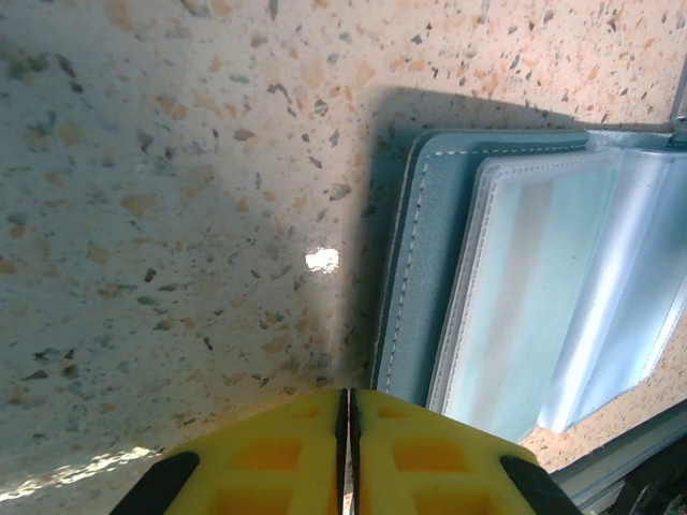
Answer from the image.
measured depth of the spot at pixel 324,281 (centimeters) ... 8.4
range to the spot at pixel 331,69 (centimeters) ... 6.8
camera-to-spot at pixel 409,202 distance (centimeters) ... 7.4
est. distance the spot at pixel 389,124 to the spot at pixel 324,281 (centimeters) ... 3.2
